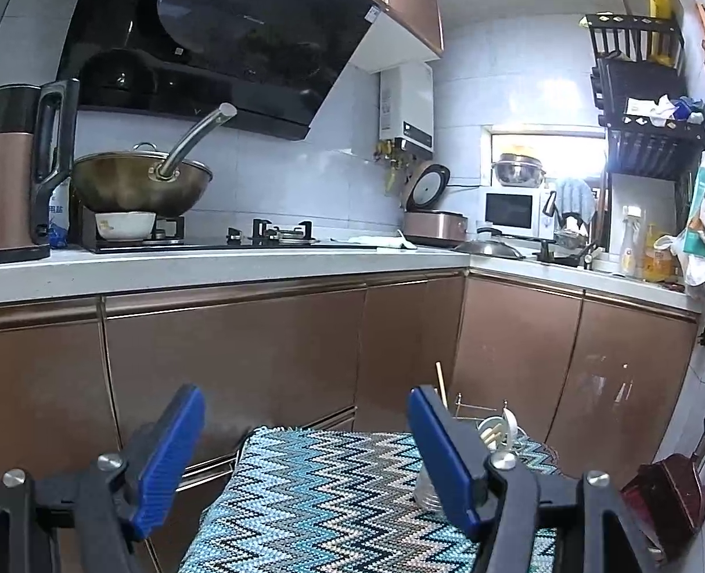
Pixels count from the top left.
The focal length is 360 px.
Operator: Depth estimate for the spot at pixel (x=409, y=238), please. [millimeters]
Robot: 1743 millimeters
Operator: Measure the spot at pixel (x=443, y=75) to the spot at pixel (x=294, y=436), straight line. [millimeters]
Robot: 2036 millimeters
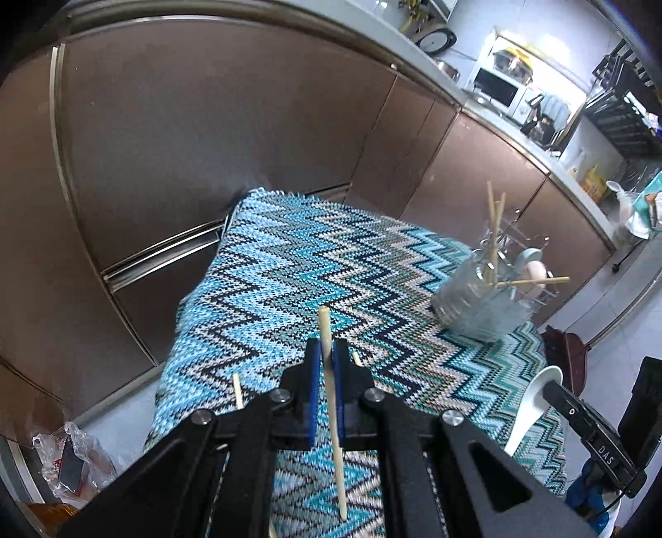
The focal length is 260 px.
Operator: Depth estimate for the spot at pixel (x=208, y=112), please. [millimeters]
Robot: 228 millimeters
Operator: Measure the spot at pixel (x=358, y=150) to the spot at pixel (x=237, y=301), straight line. [millimeters]
Robot: 453 millimeters
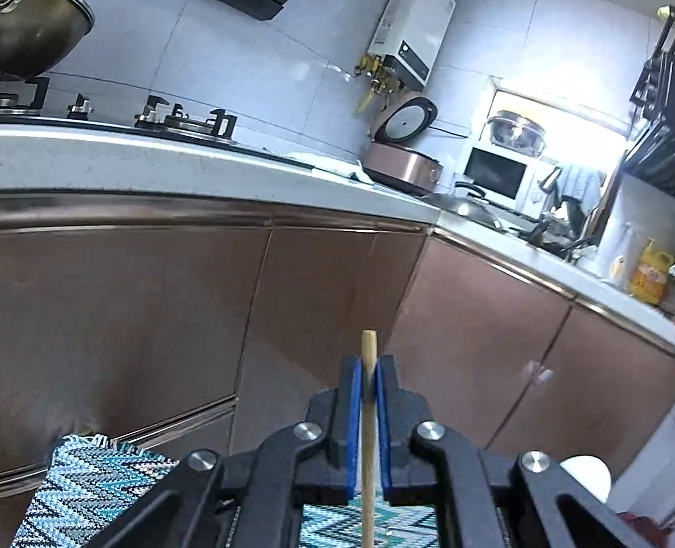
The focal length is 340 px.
Operator: Depth estimate for the spot at pixel (x=353, y=392), please. [millimeters]
Robot: 99 millimeters
Operator: Measure the spot at pixel (x=298, y=48) to the spot at pixel (x=500, y=333), straight line. [millimeters]
Robot: 1090 millimeters
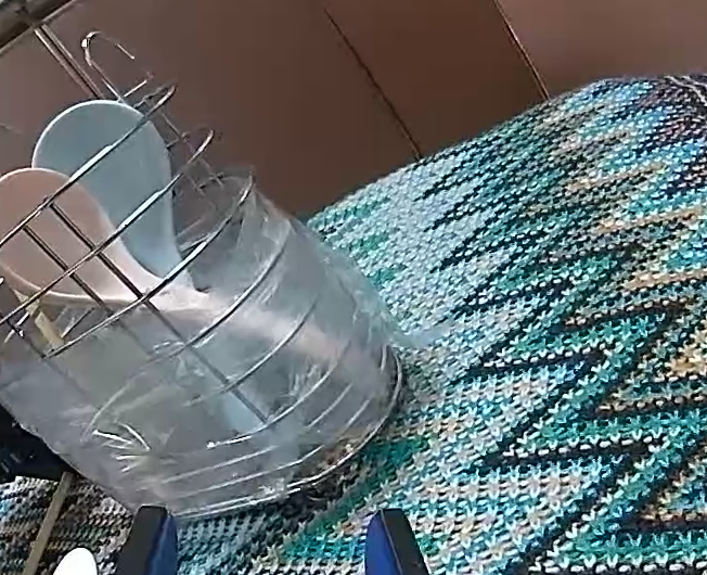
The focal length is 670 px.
Operator: Depth estimate for the spot at pixel (x=445, y=531), please. [millimeters]
Robot: 181 millimeters
Operator: Measure the spot at pixel (x=298, y=112) to the spot at pixel (x=126, y=332), straight line. [millimeters]
Robot: 592 millimeters
